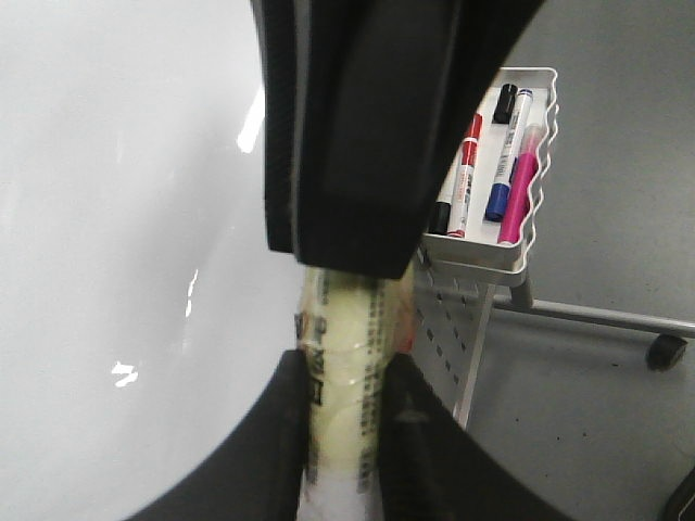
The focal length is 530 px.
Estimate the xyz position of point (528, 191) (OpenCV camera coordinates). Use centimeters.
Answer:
(14.6, -3.8, 43.5)

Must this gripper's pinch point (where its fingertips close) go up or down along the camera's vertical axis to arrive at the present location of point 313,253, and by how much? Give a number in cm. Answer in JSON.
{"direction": "up", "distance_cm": 3.0}

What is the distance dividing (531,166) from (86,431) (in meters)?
0.38

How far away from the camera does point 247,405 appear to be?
23.5 cm

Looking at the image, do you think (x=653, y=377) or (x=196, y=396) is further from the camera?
(x=653, y=377)

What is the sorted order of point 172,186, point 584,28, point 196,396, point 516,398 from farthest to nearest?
point 584,28, point 516,398, point 172,186, point 196,396

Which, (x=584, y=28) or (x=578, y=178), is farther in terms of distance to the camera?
(x=584, y=28)

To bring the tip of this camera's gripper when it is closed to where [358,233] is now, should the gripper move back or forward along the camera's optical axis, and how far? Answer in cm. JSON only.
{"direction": "back", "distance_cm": 1.9}

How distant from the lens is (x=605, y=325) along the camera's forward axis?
39.58 inches

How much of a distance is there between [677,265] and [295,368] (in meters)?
1.14

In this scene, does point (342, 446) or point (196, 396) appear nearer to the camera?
point (342, 446)

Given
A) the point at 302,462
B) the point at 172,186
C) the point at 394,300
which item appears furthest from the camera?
the point at 172,186

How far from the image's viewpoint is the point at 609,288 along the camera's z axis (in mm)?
1056

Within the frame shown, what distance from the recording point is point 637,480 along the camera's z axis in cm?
90.7

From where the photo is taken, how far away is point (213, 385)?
0.23 metres

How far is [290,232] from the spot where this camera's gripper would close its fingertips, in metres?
0.04

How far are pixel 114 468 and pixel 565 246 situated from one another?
3.523 feet

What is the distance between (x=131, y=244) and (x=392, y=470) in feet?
0.59

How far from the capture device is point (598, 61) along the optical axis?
4.431 ft

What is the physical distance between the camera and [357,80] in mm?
93

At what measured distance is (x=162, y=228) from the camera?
0.24 metres

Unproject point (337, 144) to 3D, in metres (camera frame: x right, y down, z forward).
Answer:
(-0.002, -0.017, 0.096)

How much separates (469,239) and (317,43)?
36.1 centimetres

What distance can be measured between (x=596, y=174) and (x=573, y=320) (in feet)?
1.14

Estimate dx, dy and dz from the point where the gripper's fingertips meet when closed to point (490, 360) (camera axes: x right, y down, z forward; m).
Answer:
(0.285, 0.212, 0.961)

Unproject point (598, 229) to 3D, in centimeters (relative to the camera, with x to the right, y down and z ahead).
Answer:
(52.4, -2.0, 112.8)

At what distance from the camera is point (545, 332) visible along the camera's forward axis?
42.15 inches
